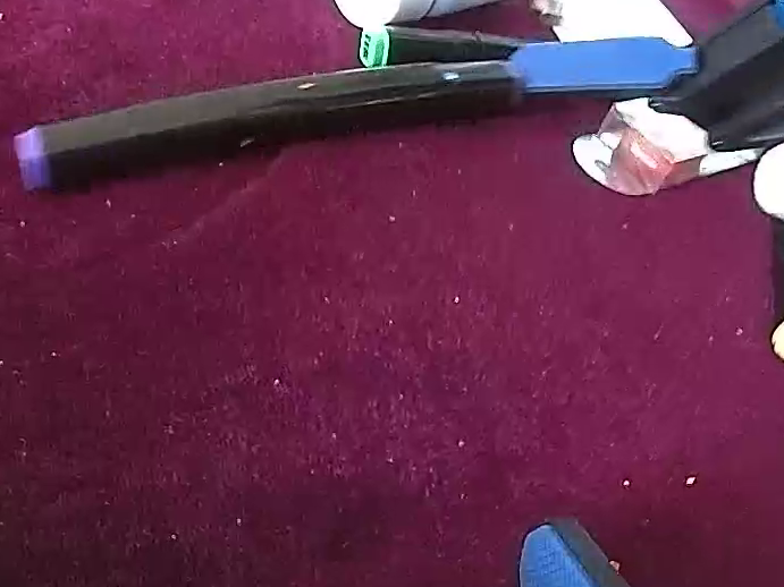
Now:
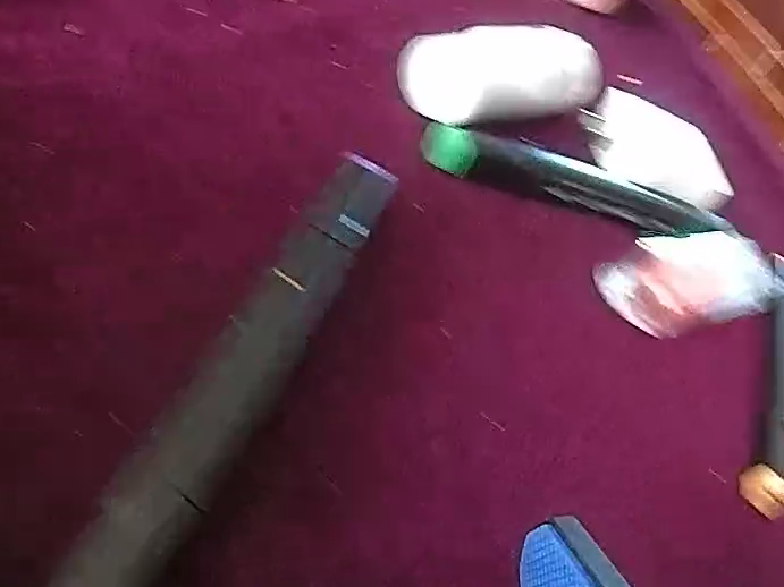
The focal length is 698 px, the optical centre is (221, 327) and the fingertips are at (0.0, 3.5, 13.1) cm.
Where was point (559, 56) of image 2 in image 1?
out of view
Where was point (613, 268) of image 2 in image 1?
[585, 137]
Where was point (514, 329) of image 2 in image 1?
[479, 211]
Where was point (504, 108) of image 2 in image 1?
[437, 1]
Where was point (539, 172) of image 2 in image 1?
[481, 55]
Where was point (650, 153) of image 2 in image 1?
[604, 18]
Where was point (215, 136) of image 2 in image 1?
[138, 86]
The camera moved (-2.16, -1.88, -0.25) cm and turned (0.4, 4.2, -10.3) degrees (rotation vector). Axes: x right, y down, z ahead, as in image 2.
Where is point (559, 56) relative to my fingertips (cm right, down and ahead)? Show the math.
Same point in image 1: out of view, so can't triangulate
Estimated depth ~ 22.8 cm
Right of the camera ~ 12.8 cm
Down from the camera ~ -10.3 cm
Offset = (right, down, depth) - fingertips = (12.8, -10.3, 22.8) - (0.0, 3.5, 13.1) = (12.8, -13.8, 9.7) cm
Between the fingers? no
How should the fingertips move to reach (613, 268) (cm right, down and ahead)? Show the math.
Same point in image 1: (585, 137)
Lens distortion: large, but it mostly cancels out here
Without the rotation = (585, 137) rotated by (-0.4, -4.2, 10.3) degrees = (548, 210)
Disparity in x = 548 - 613 = -65 px
Pixels from centre = 548 - 221 = 327 px
Depth = (focal length * move right - pixels from centre * move ahead) / disparity = (698 * (-2.16) - 327 * (-0.25)) / (-65) = (-1507.68 - (-81.75)) / (-65) = -1425.93 / (-65) = 21.9 cm
Right of the camera ~ 13.9 cm
Down from the camera ~ -2.1 cm
Offset = (right, down, depth) - fingertips = (13.9, -2.1, 21.9) - (0.0, 3.5, 13.1) = (13.9, -5.6, 8.8) cm
Between the fingers? no
